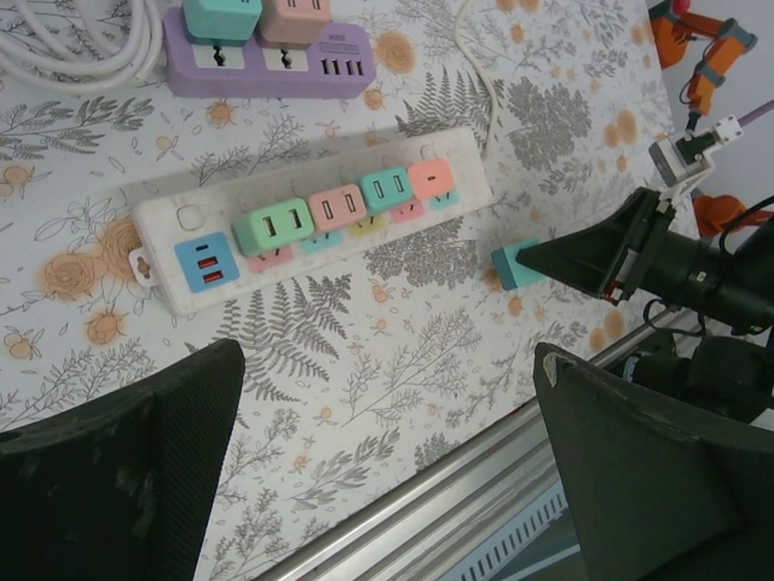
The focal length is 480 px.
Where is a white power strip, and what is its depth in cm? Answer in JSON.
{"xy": [206, 218], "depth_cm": 31.6}
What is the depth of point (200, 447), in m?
0.117
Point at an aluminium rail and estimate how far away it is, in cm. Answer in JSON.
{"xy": [484, 484], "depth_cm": 46.7}
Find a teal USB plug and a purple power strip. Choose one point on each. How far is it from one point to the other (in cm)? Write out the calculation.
Teal USB plug: at (520, 264), depth ≈ 44.5 cm
Purple power strip: at (261, 68), depth ≈ 34.2 cm
Difference in the image plane ≈ 25.7 cm
Depth difference = 44.5 - 34.2 = 10.3 cm
Total distance = √(difference in the image plane² + depth difference²) = √(25.7² + 10.3²) = 27.7 cm
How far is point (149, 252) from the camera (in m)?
0.301
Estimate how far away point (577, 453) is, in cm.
11.4
